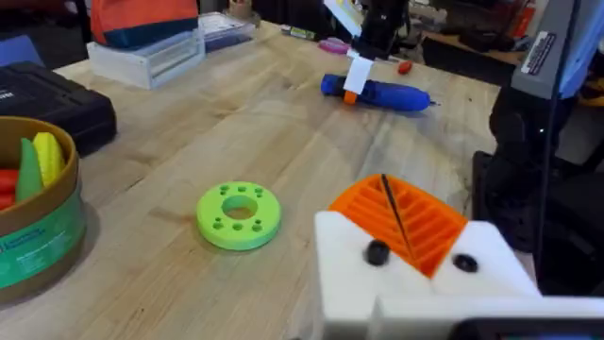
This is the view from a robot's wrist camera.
Question: Please compute the straight-line distance between the spot at pixel 34,33 and the spot at pixel 554,143. Use cm. Roughly is fine. Return JSON.
Answer: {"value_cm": 356}

Question: Depth difference? the spot at pixel 34,33 vs. the spot at pixel 525,256. Use cm. Roughly is fine. Return JSON.
Answer: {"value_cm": 236}

Question: Check: the spot at pixel 335,54 nearer than 100cm to camera? Return JSON.
Answer: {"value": true}

Question: i need the depth for the spot at pixel 538,40
Use cm. Roughly is fine. Return JSON.
Answer: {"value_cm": 38}

